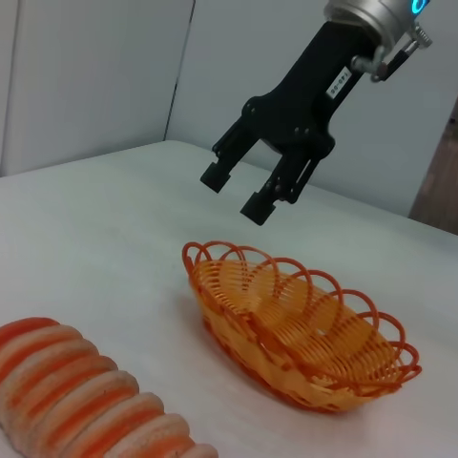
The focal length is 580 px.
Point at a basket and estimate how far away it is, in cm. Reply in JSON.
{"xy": [295, 330], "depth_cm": 41.1}
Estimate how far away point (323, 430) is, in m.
0.333
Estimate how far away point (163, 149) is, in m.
0.830
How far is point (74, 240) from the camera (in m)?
0.485
